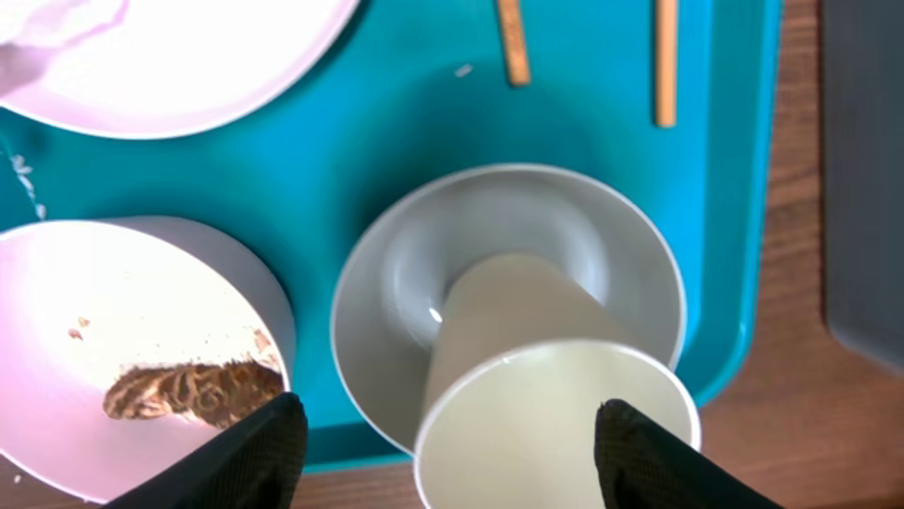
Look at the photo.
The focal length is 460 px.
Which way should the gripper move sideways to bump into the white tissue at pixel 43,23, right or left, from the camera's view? Left.
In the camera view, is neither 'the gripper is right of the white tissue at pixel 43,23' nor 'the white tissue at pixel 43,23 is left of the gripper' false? Yes.
